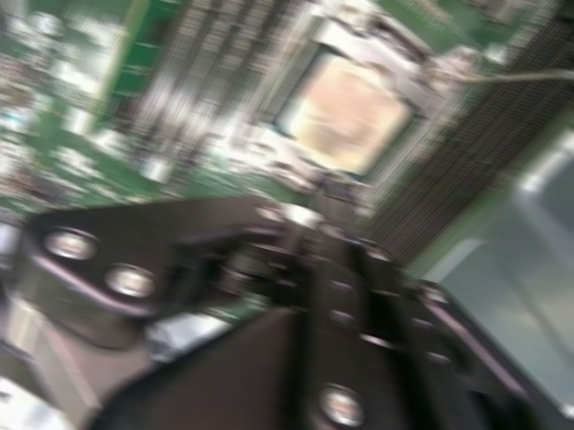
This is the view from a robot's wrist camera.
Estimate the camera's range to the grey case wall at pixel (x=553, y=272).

160 mm

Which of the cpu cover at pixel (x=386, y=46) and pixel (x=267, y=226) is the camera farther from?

the cpu cover at pixel (x=386, y=46)

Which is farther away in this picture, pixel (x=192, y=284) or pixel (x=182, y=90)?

pixel (x=182, y=90)

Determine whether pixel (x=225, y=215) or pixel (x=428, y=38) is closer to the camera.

pixel (x=225, y=215)

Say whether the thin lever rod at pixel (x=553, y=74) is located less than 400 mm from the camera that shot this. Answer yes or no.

yes

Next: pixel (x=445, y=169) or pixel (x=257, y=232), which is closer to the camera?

pixel (x=257, y=232)

